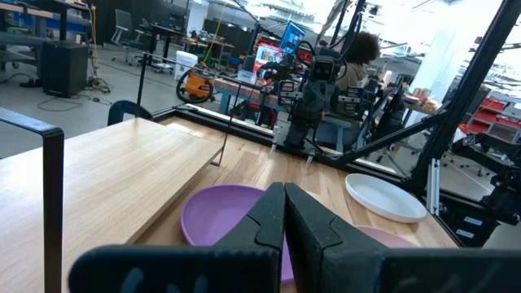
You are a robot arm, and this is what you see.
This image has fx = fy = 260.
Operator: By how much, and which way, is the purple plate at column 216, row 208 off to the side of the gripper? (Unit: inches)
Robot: 3.2 to the left
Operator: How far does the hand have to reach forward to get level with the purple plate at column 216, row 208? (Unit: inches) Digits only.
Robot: 9.9
